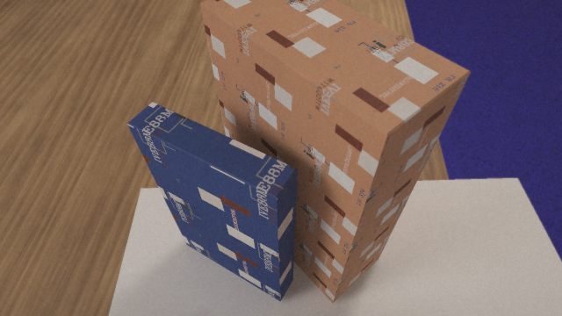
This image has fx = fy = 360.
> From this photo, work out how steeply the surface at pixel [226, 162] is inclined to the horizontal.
0 deg
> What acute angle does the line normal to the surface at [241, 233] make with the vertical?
90 deg
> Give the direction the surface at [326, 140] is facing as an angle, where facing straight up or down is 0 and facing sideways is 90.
90 deg
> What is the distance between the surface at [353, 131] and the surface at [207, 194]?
4.4 inches
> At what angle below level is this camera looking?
52 deg
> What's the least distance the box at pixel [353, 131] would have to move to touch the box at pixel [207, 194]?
0.5 inches
